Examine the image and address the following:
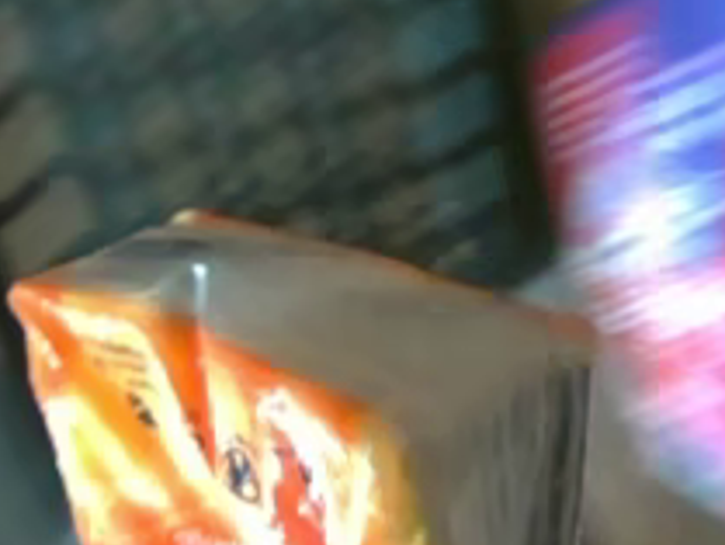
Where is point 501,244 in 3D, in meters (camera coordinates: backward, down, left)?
(-0.543, -0.013, -0.068)

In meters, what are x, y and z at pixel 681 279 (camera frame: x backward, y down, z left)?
(-0.219, 0.001, -0.063)

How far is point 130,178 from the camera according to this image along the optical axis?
48.7cm

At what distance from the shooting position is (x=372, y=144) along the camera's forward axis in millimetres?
508

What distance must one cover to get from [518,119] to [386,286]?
42.3 cm

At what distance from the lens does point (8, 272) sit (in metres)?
0.485

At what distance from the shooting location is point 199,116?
0.485 metres

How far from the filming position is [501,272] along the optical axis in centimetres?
54.9

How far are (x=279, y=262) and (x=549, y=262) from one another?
0.456 metres

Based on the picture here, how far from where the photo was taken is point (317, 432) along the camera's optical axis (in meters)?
0.090

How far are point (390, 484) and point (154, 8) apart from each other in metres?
0.406

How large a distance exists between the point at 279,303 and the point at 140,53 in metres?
0.382

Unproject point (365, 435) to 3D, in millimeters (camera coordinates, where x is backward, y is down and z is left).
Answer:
(-86, 13, 0)

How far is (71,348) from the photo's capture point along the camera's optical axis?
117 millimetres

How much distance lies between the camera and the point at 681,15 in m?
0.206

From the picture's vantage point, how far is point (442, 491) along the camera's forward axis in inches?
3.39

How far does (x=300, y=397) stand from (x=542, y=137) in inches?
17.72
